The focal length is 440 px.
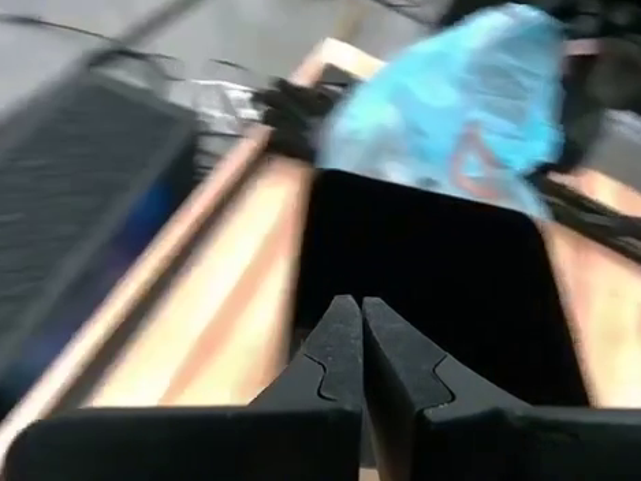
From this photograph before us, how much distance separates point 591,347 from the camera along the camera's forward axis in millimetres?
582

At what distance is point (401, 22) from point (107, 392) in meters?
2.43

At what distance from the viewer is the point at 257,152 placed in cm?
60.4

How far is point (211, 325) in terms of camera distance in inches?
18.48

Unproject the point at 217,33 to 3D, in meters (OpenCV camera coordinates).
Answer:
(-0.442, -0.893, 1.911)

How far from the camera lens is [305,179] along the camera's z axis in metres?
0.61

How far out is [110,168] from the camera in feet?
2.42

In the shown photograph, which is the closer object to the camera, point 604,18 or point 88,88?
point 604,18

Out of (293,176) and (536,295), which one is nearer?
(536,295)

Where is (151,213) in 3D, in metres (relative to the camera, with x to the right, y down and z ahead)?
(-0.292, -0.046, 0.767)

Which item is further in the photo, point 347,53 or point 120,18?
point 120,18

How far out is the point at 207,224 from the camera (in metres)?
0.53

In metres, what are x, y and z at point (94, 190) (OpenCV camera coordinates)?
(-0.360, -0.080, 0.708)

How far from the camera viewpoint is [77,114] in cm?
78.5

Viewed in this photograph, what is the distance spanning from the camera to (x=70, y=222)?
26.25 inches

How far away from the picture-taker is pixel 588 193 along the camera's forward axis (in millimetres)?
755

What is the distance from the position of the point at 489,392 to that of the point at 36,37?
2.06 metres

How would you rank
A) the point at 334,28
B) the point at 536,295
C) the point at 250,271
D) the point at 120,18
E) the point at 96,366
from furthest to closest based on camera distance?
the point at 334,28 → the point at 120,18 → the point at 250,271 → the point at 96,366 → the point at 536,295

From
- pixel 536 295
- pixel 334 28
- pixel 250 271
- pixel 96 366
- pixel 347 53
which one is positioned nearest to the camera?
pixel 536 295

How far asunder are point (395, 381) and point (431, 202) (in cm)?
28.8

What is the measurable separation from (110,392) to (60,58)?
163.9 centimetres

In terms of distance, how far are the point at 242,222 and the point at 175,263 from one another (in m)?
0.10

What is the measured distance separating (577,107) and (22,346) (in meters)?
0.67
